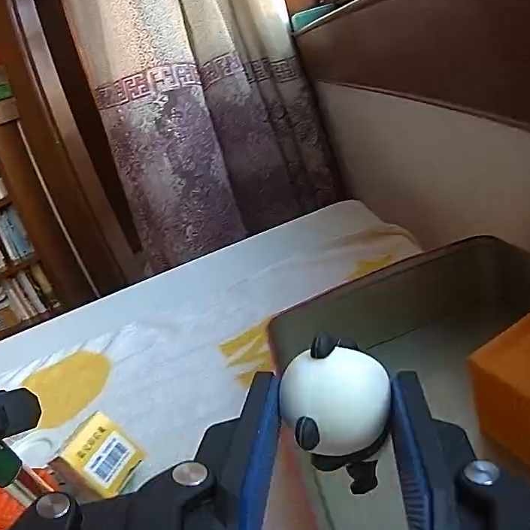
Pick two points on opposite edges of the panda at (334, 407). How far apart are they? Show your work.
Real size ~ 3.3 cm
Endpoints: (330, 472), (340, 343)
Size in the image = sqrt((340 - 330)**2 + (472 - 343)**2) = 129 px
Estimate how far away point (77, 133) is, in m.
1.702
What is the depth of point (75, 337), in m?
0.538
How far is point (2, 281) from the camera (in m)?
1.526
